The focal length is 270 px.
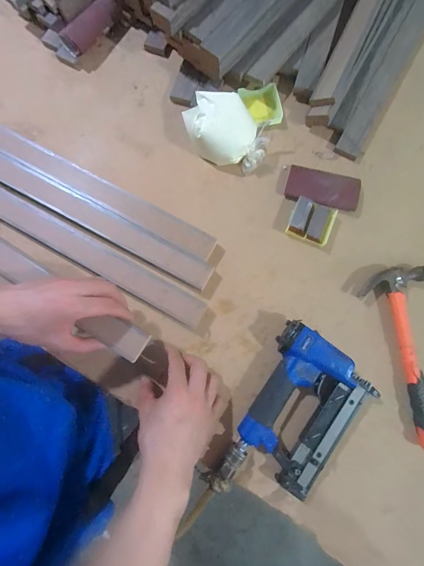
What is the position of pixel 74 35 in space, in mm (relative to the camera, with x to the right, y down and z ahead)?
(-243, -436, 485)

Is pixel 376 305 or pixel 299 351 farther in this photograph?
pixel 376 305

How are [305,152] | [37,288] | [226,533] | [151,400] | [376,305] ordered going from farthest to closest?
1. [226,533]
2. [305,152]
3. [376,305]
4. [151,400]
5. [37,288]

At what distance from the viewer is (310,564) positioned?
3.546 feet

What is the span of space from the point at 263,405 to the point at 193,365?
0.11 m

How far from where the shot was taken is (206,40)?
0.43 meters

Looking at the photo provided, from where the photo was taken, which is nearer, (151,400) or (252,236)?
(151,400)

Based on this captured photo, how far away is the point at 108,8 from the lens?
1.627ft

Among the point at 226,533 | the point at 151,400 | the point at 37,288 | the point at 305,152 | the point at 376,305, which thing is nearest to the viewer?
the point at 37,288

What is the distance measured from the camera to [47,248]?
16.86 inches

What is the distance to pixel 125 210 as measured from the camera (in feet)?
1.41

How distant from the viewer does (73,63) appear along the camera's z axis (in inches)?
19.23

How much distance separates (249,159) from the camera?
0.45 metres

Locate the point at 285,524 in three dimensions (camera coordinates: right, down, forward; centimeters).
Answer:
(29.9, 97.7, 111.1)

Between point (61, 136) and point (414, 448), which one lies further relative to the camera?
point (61, 136)

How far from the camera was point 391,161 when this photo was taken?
473mm

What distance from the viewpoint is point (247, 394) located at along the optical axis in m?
0.40

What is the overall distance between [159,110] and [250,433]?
0.54 meters

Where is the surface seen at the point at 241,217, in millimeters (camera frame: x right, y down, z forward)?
(49, -108, 451)

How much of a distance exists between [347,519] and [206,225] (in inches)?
17.99

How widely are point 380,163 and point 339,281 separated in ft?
0.74

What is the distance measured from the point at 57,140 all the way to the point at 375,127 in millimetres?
550

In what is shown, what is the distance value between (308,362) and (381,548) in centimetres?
25.5
